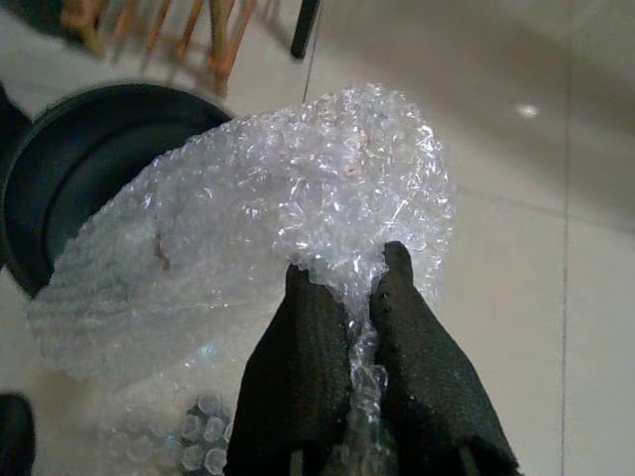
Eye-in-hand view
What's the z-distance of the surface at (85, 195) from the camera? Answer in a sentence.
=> The surface at (85, 195) has a depth from the camera of 0.452m.
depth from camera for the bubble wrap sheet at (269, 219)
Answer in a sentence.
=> The distance between the camera and the bubble wrap sheet at (269, 219) comes out to 0.103m.
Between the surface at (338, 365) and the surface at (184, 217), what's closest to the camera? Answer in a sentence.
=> Checking the surface at (338, 365) against the surface at (184, 217), the one with less depth is the surface at (338, 365).
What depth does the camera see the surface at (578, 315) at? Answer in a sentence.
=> In camera coordinates, the surface at (578, 315) has a depth of 0.694m.
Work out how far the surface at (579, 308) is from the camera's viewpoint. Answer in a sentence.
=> The distance between the lens and the surface at (579, 308) is 0.699m.
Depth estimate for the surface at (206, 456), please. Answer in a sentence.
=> The surface at (206, 456) lies at roughly 0.500m from the camera.
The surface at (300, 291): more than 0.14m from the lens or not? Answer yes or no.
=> No.
